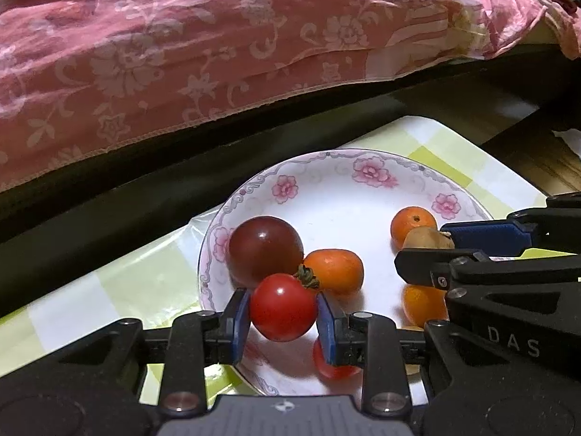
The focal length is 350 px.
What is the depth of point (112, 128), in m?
0.190
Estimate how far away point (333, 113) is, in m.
0.273
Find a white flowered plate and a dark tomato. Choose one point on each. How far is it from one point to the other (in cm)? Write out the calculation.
White flowered plate: pixel (340, 197), depth ≈ 24.6 cm
Dark tomato: pixel (263, 246), depth ≈ 17.8 cm
Gap across the image ≈ 5.8 cm
Depth gap = 24.6 - 17.8 = 6.8 cm
Total distance = √(gap across the image² + depth gap²) = √(5.8² + 6.8²) = 8.9 cm
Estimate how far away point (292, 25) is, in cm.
22.2
